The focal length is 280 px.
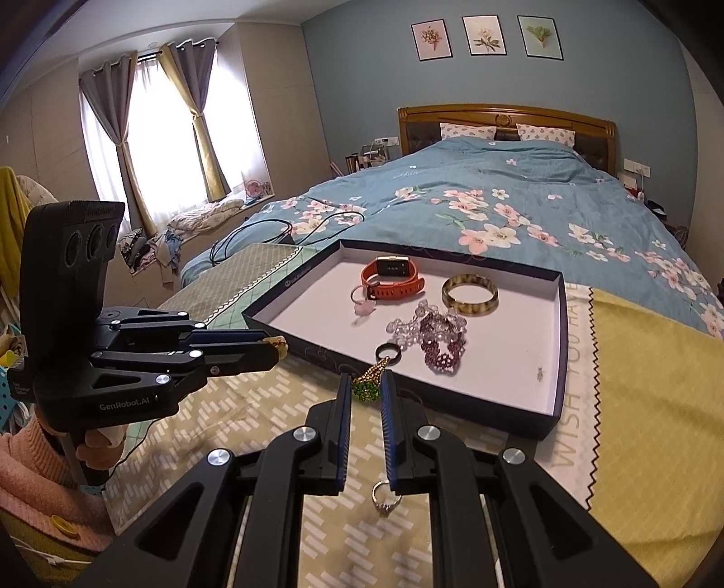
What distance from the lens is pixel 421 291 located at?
1.017 ft

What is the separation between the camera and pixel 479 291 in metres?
0.29

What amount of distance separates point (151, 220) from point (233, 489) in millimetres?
2507

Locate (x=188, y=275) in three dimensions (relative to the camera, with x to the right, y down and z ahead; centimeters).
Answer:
(-67.4, -14.6, 90.8)

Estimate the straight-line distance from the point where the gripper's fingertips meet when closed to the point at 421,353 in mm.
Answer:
119

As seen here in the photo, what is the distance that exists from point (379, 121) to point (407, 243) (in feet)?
7.55

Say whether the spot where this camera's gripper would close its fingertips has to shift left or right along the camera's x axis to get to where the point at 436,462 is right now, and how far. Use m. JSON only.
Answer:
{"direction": "right", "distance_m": 0.020}

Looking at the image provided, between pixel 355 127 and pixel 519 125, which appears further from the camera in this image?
pixel 355 127

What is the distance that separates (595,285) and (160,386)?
587 millimetres

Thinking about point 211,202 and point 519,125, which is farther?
point 211,202

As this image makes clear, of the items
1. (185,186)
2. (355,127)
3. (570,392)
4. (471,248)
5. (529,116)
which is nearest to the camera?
(570,392)

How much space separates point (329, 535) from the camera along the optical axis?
128mm

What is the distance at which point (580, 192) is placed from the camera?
86.6 cm

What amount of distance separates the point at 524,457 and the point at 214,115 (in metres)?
2.93

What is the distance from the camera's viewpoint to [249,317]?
26.9 centimetres

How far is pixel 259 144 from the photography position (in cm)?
203.6

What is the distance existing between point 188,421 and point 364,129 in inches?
111.13

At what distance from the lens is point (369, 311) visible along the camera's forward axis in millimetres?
294

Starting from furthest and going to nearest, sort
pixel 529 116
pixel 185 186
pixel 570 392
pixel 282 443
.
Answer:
1. pixel 185 186
2. pixel 529 116
3. pixel 570 392
4. pixel 282 443

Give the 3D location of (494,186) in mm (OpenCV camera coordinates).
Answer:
(457, -445, 822)

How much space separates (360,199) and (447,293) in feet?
2.98

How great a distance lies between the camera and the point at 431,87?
1.70 m

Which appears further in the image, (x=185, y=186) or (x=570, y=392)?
(x=185, y=186)

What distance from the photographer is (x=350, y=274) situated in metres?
0.37

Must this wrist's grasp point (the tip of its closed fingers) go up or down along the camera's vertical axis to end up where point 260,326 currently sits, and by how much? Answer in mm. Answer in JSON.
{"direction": "up", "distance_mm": 23}

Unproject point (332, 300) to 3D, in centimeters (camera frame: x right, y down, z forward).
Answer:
(-3.7, -1.5, 32.6)

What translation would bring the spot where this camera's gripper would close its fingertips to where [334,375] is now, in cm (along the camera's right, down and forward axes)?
(-2.6, 1.7, 10.6)
